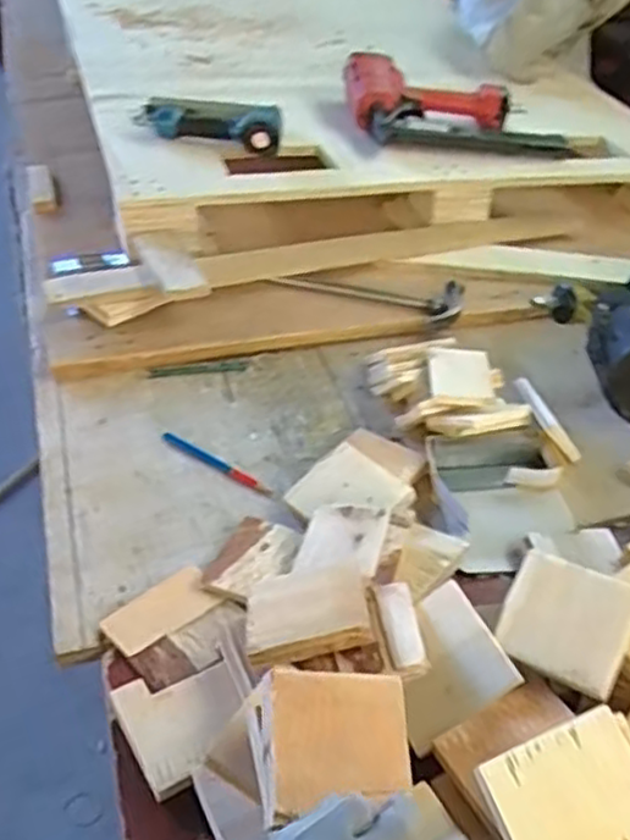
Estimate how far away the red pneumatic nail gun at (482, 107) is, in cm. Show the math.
Opposite edges: (345, 89), (586, 154)
Real span ≈ 38.2 cm
Span in the image = √((586 - 345)² + (154 - 89)²) = 250 px
Focal length ≈ 810 px
Depth = focal length · real span / span in the image = 810 · 38.2 / 250 = 123.8 cm
